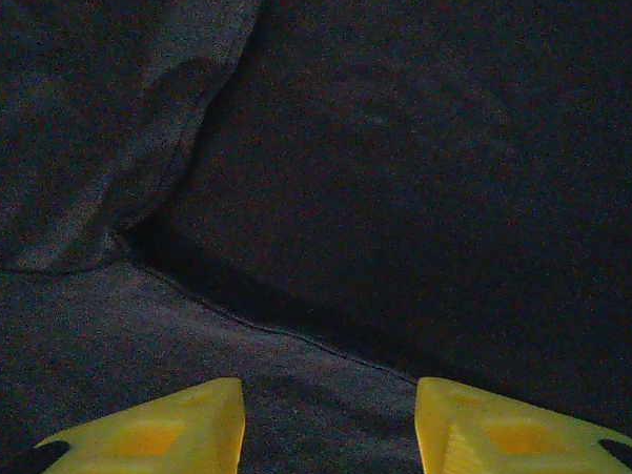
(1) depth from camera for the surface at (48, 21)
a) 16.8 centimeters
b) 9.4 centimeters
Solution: a) 16.8 centimeters
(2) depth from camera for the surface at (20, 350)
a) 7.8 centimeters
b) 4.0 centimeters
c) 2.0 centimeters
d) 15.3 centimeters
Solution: d) 15.3 centimeters
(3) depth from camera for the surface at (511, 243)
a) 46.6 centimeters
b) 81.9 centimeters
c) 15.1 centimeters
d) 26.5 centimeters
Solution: c) 15.1 centimeters
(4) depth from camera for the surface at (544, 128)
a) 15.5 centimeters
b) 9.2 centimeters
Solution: a) 15.5 centimeters
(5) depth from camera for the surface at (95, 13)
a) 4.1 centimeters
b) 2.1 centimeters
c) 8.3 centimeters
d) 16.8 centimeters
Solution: d) 16.8 centimeters
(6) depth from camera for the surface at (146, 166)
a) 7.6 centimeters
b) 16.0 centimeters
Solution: b) 16.0 centimeters
